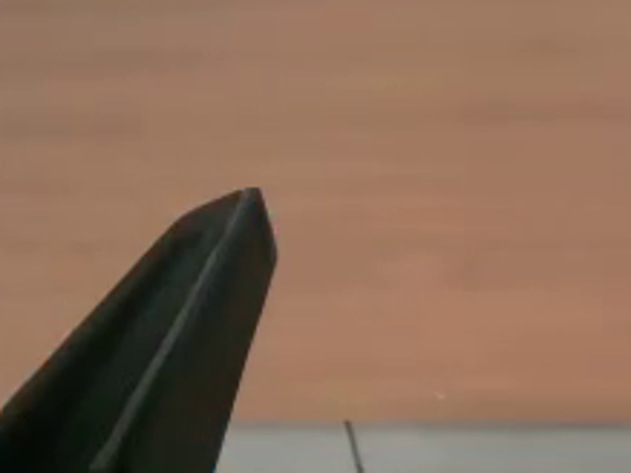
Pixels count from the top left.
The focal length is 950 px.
Please tell me the depth of point (44, 217) as seen from the camera. Tell me briefly.
Looking through the camera, point (44, 217) is about 62.0cm away.
What is the Euclidean distance between point (557, 93) and point (21, 214)? Tell me briefly.
The distance of point (557, 93) from point (21, 214) is about 34.7cm.
Guess how far point (502, 229) is from the lens. Tell me briefly.
Looking through the camera, point (502, 229) is about 52.1cm away.
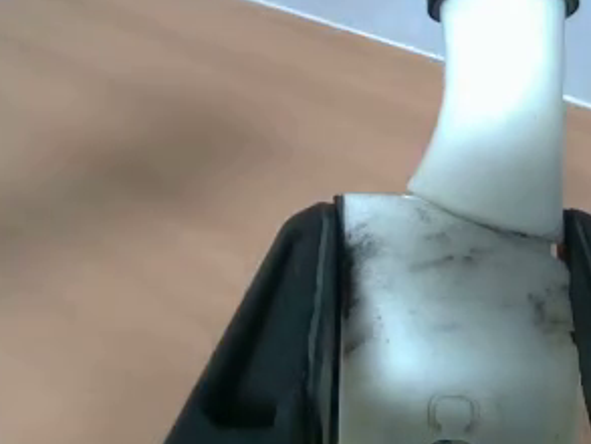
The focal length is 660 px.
Please tell me the depth of point (448, 144) as seen from the camera. Tell me briefly.
Looking through the camera, point (448, 144) is about 12.8cm away.
What is the Euclidean distance between point (204, 210) and point (337, 33)? Tell me briefly.
The distance of point (204, 210) from point (337, 33) is about 30.7cm.
Guess how far point (293, 79) is from the lens. Tell me briefly.
Looking through the camera, point (293, 79) is about 84.7cm away.
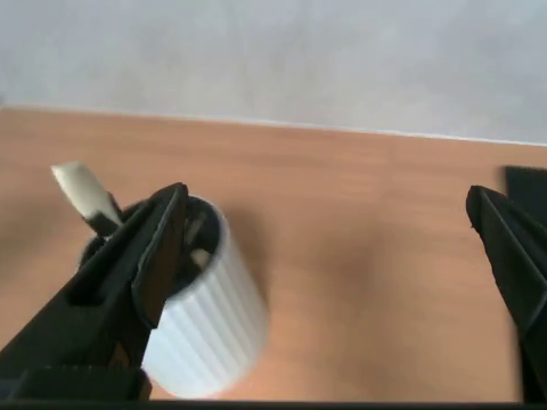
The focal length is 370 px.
Please tell me the depth of point (316, 26) as seen from the camera. Tell me briefly.
Looking through the camera, point (316, 26) is about 64.4cm away.
What is the Euclidean distance between point (25, 173) and point (199, 59)? Tell me briefly.
The distance of point (25, 173) from point (199, 59) is about 51.7cm.
Guess how far point (90, 73) is from the lens. Tell me briefly.
Looking through the camera, point (90, 73) is about 92.2cm away.
